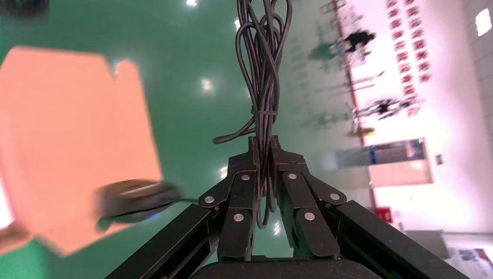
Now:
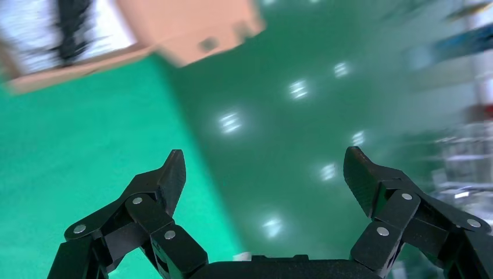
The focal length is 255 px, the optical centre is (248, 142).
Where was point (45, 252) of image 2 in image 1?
out of view
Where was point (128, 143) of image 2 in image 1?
out of view
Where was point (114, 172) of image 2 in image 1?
out of view
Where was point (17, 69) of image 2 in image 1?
out of view
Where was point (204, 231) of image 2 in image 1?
out of view
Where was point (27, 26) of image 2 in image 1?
out of view
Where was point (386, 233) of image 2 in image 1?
on the gripper
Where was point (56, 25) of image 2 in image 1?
out of view
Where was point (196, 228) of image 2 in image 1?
out of view
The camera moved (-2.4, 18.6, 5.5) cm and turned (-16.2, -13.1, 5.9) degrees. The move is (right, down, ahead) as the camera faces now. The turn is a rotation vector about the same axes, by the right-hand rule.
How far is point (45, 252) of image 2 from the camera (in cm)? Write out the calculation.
Same point in image 1: out of view, so can't triangulate
Depth by eye ≈ 34.1 cm
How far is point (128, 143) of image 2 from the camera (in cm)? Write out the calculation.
Same point in image 1: out of view, so can't triangulate
Depth by eye ≈ 42.4 cm
